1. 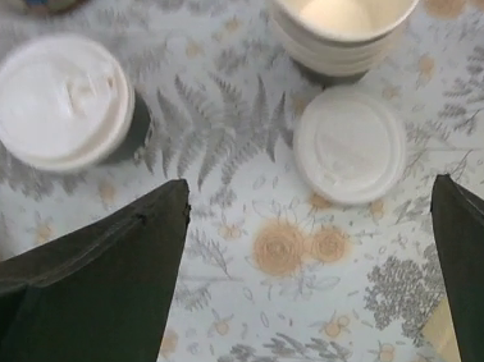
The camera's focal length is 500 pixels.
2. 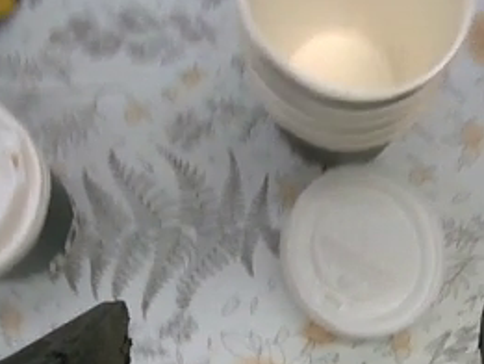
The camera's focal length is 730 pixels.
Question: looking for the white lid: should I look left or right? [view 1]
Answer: right

